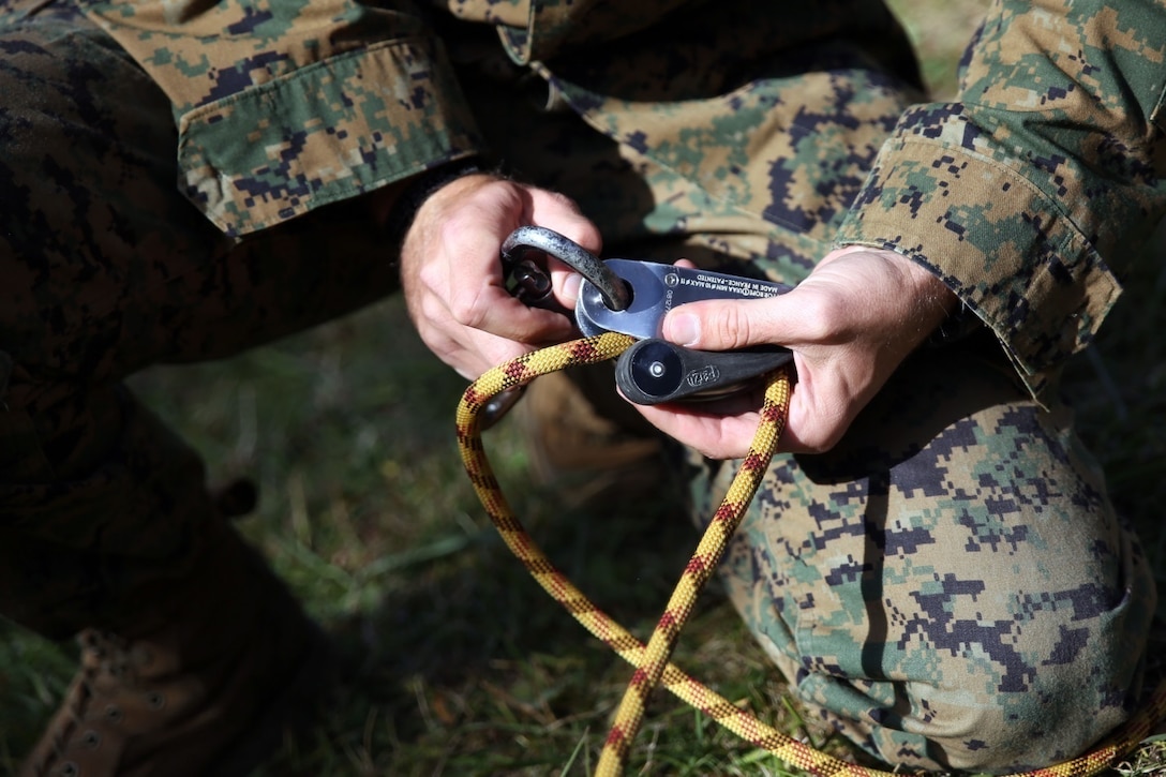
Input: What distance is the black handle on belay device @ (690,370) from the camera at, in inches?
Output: From the lens, the black handle on belay device @ (690,370) is about 24.9 inches away.
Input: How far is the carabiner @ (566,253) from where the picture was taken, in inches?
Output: Looking through the camera, the carabiner @ (566,253) is about 25.2 inches away.
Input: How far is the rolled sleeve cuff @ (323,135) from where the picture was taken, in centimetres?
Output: Seen from the camera, the rolled sleeve cuff @ (323,135) lies at a depth of 72.6 centimetres.
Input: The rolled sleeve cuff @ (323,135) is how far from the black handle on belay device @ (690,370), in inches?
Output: In the real scene, the black handle on belay device @ (690,370) and the rolled sleeve cuff @ (323,135) are separated by 8.2 inches, point to point.
